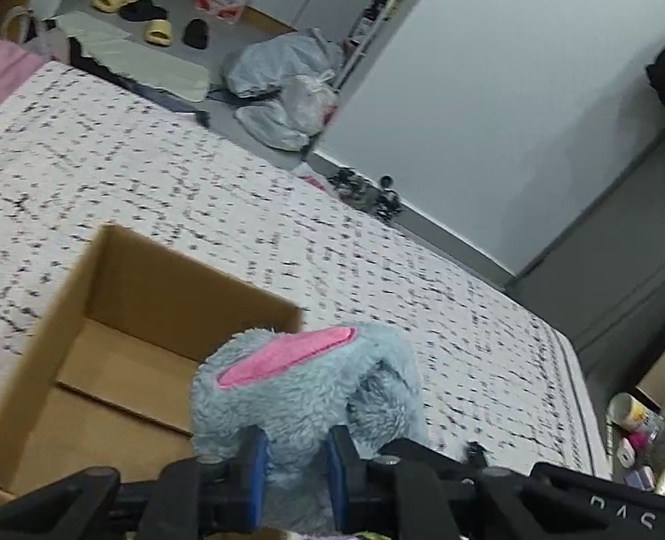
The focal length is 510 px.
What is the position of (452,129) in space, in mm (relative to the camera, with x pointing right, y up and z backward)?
(385, 454, -1544)

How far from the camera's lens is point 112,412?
0.314m

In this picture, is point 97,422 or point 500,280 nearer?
point 97,422

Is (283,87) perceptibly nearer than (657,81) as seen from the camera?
No

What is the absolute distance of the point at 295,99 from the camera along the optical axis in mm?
1564

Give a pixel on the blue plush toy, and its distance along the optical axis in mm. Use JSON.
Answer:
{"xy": [306, 386], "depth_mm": 135}

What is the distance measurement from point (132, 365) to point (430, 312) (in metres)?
0.389

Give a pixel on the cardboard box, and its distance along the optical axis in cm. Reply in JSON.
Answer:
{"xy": [142, 379], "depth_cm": 34.5}

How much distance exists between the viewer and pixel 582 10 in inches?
48.28

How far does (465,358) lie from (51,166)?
0.520 metres

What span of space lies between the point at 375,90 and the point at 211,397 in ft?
4.865

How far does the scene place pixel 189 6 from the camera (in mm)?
2188

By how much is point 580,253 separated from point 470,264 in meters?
0.415

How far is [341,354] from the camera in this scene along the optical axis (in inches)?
5.65

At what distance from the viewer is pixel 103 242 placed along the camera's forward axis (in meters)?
0.314

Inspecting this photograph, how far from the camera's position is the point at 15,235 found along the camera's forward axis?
0.364 m

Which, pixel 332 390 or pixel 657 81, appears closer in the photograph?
pixel 332 390

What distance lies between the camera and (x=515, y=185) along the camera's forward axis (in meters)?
1.641

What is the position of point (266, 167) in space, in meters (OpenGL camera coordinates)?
(-0.085, 0.134, -0.645)
